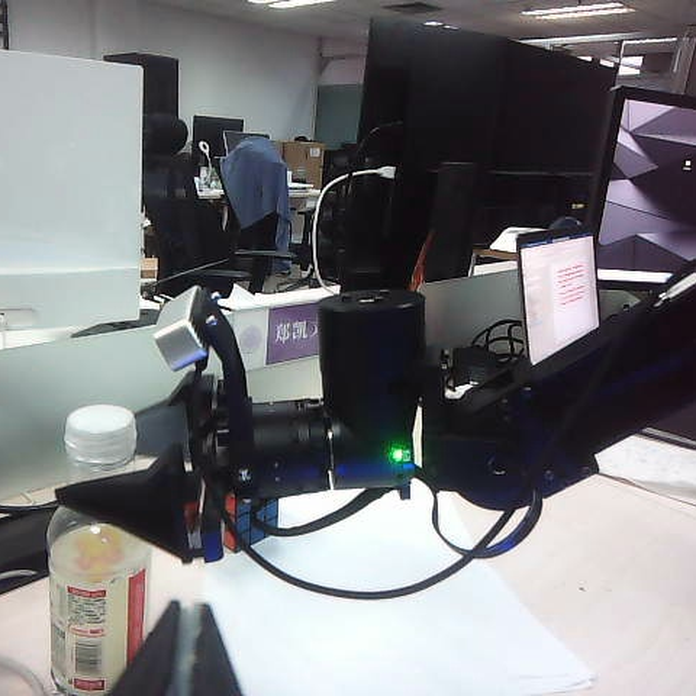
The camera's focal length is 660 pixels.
the plastic bottle separation from fingertips ... 12.6 inches
